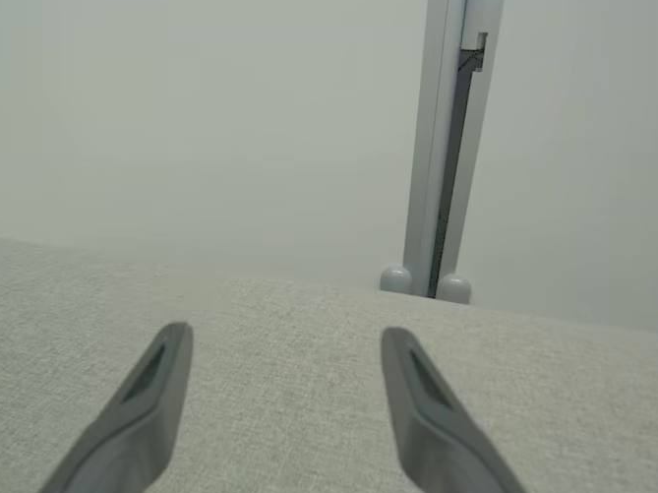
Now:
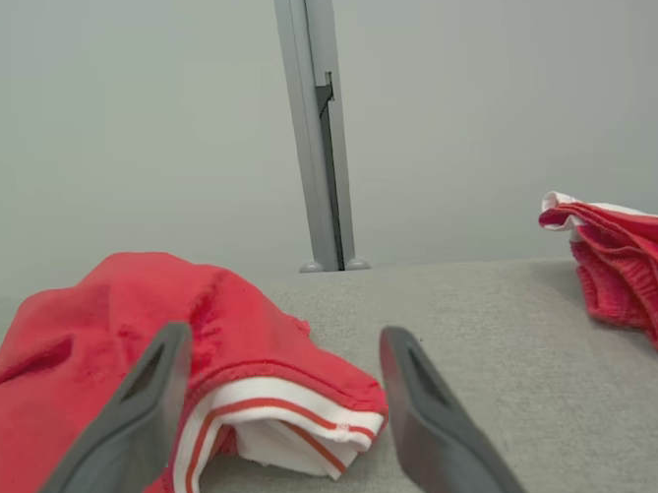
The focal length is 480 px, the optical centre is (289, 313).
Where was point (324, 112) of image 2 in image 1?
[463, 83]
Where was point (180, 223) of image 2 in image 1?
[254, 190]
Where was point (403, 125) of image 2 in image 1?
[564, 119]
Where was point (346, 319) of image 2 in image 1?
[490, 402]
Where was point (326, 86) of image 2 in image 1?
[475, 50]
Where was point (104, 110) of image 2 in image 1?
[192, 38]
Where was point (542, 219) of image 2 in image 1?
out of view
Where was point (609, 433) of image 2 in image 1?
out of view
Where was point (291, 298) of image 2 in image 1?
hidden
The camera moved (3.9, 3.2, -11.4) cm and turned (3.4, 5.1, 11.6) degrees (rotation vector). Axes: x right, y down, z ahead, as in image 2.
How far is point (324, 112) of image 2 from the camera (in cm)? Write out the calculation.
Same point in image 1: (463, 83)
Lens distortion: small
Without the rotation = (463, 83) rotated by (-3.4, -5.1, -11.6) degrees = (368, 97)
Disparity in x = 368 - 324 = 44 px
Pixels from centre = 368 - 289 = 79 px
Depth = (focal length · move right - pixels from centre · move ahead) / disparity = (480 · 3.9 - 79 · (-11.4)) / 44 = (1872 - (-900.6)) / 44 = 2772.6 / 44 = 63.0 cm
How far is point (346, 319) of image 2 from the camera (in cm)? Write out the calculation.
Same point in image 1: (490, 402)
Lens distortion: small
Without the rotation = (490, 402) rotated by (-3.4, -5.1, -11.6) degrees = (460, 391)
Disparity in x = 460 - 346 = 114 px
Pixels from centre = 460 - 289 = 171 px
Depth = (focal length · move right - pixels from centre · move ahead) / disparity = (480 · 3.9 - 171 · (-11.4)) / 114 = (1872 - (-1949.4)) / 114 = 3821.4 / 114 = 33.5 cm
